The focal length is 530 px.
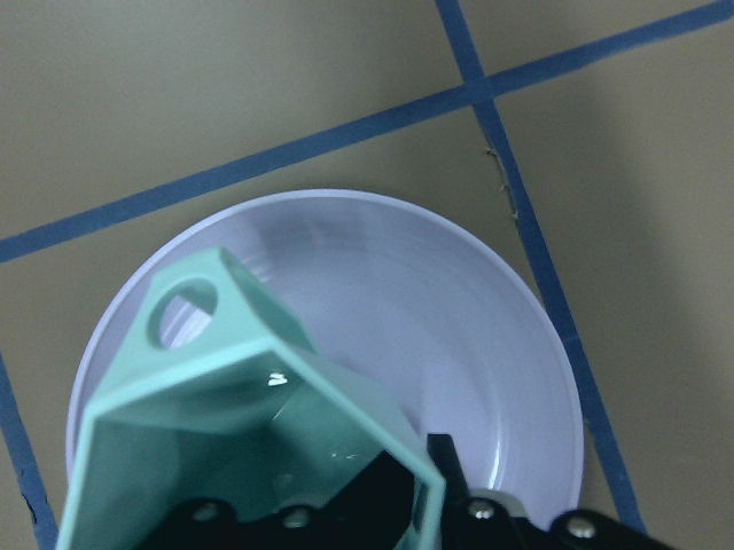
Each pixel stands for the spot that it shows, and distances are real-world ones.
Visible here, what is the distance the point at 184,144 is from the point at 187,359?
0.12m

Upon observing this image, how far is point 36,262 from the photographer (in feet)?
0.76

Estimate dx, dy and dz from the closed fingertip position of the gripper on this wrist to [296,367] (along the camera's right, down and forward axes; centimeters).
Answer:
(-3.6, -2.9, 0.8)

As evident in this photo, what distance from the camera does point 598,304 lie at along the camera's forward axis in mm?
235

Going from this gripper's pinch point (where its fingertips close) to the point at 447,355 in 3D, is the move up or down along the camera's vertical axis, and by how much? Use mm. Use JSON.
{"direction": "up", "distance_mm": 24}

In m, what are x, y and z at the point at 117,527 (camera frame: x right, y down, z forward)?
(-0.052, 0.052, 0.110)

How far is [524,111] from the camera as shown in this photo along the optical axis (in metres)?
0.24

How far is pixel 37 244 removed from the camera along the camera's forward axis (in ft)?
0.76

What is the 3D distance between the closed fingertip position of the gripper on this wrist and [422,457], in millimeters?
37

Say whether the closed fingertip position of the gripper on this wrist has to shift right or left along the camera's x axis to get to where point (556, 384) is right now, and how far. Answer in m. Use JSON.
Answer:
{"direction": "right", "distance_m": 0.062}

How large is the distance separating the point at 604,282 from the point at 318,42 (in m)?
0.17

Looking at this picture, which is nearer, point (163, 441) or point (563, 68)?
point (163, 441)

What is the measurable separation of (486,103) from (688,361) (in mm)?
145

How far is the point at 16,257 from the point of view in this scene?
0.23m

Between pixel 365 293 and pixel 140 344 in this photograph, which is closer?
pixel 140 344

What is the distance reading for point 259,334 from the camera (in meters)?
0.15

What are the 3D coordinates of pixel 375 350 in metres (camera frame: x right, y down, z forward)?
(0.002, 0.031, 0.229)

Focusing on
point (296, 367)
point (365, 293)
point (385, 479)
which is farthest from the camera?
point (365, 293)

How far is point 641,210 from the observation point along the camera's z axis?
23.6 centimetres

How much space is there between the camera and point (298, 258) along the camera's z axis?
0.740ft

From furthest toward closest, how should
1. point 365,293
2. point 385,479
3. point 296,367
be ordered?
point 365,293
point 296,367
point 385,479

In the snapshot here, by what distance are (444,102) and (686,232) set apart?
0.12 meters

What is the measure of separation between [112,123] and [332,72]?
0.10 metres

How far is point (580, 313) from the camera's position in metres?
0.23

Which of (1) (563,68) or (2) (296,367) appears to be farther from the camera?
(1) (563,68)

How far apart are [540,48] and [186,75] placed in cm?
15.8

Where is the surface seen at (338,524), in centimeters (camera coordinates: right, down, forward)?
(-0.6, 4.9, 10.5)
